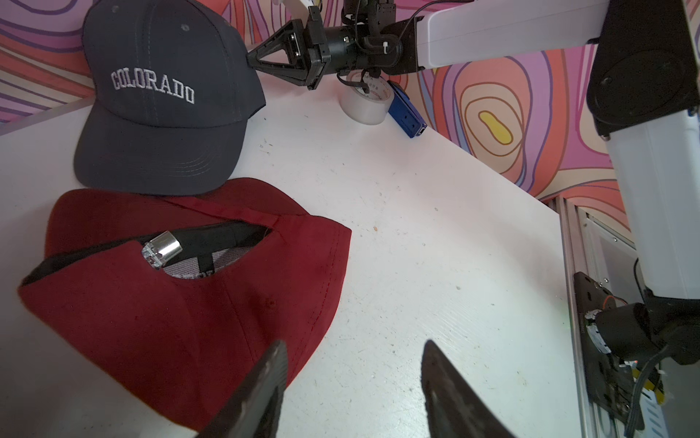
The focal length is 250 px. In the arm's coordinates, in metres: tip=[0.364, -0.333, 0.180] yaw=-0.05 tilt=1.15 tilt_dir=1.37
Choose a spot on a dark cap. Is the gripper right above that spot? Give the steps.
Dark cap: at (178, 88)
Where the gripper would land: (294, 390)
Gap right in the picture ≈ -0.178 m
Gap up in the picture ≈ 0.261 m
Picture right, in the arm's axes = (cos(yaw), sin(yaw)) = (cos(-0.05), sin(-0.05)) = (0.999, -0.050)
Picture up, in the arm's axes = (-sin(yaw), cos(yaw)) = (0.050, 0.999)
Move = gap right × picture right + gap up × picture up = -0.178 × (0.999, -0.050) + 0.261 × (0.050, 0.999) = (-0.165, 0.270) m
Goal = tip + move = (0.364, -0.333) + (-0.165, 0.270) = (0.199, -0.063) m
Length of the move = √((-0.165)² + 0.270²) = 0.316 m
Lined up (within 0.02 m)? 0.316 ≥ 0.02, so no
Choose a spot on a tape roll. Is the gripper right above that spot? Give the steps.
Tape roll: at (365, 107)
Where the gripper would land: (294, 390)
Gap right in the picture ≈ 0.069 m
Gap up in the picture ≈ 0.403 m
Picture right, in the arm's axes = (cos(yaw), sin(yaw)) = (cos(-0.05), sin(-0.05)) = (0.999, -0.050)
Picture up, in the arm's axes = (-sin(yaw), cos(yaw)) = (0.050, 0.999)
Move = gap right × picture right + gap up × picture up = 0.069 × (0.999, -0.050) + 0.403 × (0.050, 0.999) = (0.089, 0.399) m
Goal = tip + move = (0.364, -0.333) + (0.089, 0.399) = (0.453, 0.066) m
Length of the move = √(0.089² + 0.399²) = 0.409 m
Lined up (within 0.02 m)? 0.409 ≥ 0.02, so no
